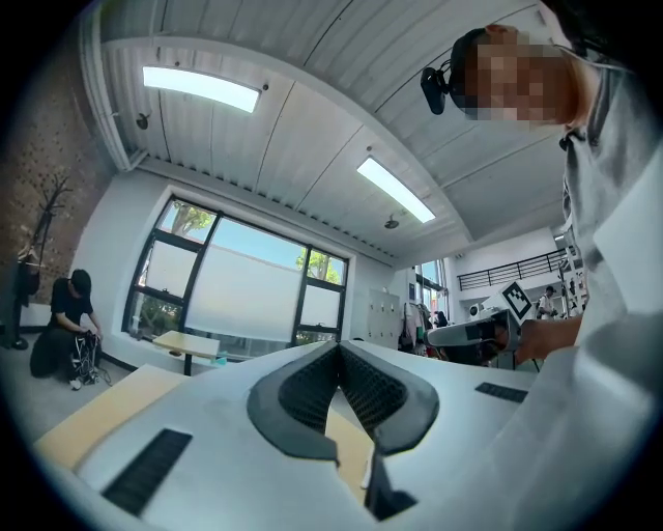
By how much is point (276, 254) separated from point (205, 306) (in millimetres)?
1427

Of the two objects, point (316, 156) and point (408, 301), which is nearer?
point (316, 156)

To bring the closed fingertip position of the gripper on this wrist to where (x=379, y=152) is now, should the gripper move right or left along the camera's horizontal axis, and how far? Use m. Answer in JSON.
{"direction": "right", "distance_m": 0.475}

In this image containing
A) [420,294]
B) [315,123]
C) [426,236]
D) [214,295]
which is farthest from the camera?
[420,294]

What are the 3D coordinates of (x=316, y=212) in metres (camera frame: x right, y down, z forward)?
(-0.301, -0.880, 2.560)

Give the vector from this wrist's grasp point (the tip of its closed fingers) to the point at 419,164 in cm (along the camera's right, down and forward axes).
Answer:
(82.7, -103.8, 117.1)

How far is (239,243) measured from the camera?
239.2cm

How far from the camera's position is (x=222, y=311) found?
2.02 meters

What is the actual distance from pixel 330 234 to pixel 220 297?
2.15 meters

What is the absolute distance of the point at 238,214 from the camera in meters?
2.27

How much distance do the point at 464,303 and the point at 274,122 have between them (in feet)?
31.86

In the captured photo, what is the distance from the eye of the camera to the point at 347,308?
3015 mm

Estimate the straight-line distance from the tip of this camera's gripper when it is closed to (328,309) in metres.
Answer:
2.99

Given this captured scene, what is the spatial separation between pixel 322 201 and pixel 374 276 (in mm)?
1998

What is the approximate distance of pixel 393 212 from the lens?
7.467ft

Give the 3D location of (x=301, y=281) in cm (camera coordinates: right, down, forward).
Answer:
(-58.7, 31.9, 279.8)

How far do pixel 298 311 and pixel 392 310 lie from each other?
1.74m

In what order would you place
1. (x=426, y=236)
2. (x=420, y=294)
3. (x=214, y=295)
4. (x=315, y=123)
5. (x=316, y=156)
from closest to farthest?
(x=315, y=123) < (x=316, y=156) < (x=214, y=295) < (x=426, y=236) < (x=420, y=294)

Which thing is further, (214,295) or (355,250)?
(355,250)

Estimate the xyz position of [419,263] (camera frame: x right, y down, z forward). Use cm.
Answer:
(187.5, -0.2, 322.0)

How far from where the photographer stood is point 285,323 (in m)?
2.50

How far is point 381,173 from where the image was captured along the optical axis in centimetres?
131.1

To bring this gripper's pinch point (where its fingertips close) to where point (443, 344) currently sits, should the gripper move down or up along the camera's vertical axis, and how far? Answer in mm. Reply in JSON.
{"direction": "down", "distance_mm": 54}

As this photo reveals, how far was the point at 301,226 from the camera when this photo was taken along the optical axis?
8.726 ft

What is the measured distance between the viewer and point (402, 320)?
11.262 feet

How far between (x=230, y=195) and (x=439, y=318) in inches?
245.65

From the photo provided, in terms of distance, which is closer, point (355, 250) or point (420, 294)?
point (355, 250)
